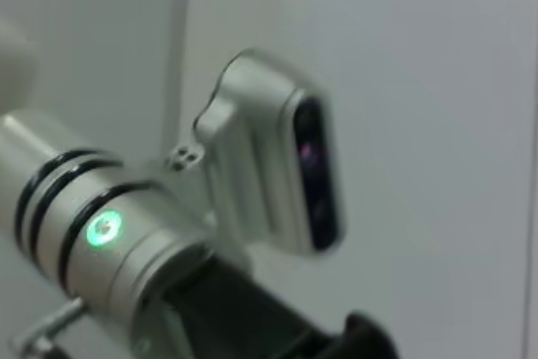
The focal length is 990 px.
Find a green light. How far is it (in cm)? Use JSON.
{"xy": [104, 228], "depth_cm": 39.1}
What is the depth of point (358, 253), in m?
0.808
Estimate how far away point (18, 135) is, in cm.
43.8
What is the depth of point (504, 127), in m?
0.657
